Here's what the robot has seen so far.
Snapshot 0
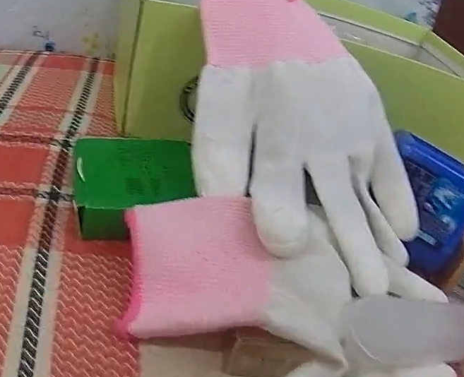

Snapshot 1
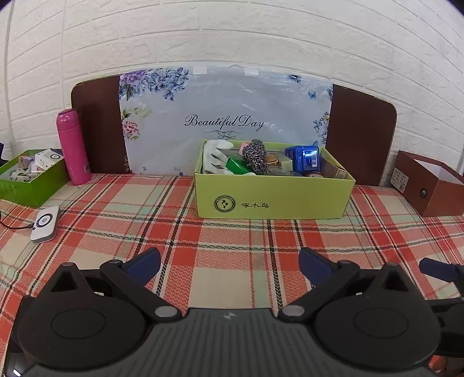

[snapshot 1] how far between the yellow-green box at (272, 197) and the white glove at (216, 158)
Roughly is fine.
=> Best guess: 13 cm.
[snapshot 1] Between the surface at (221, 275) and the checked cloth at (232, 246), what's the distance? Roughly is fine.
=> It comes to 6 cm.
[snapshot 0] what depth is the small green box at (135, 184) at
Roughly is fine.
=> Approximately 24 cm.
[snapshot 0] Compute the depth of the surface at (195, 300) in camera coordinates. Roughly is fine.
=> 19 cm or so.
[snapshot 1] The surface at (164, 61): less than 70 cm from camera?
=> yes
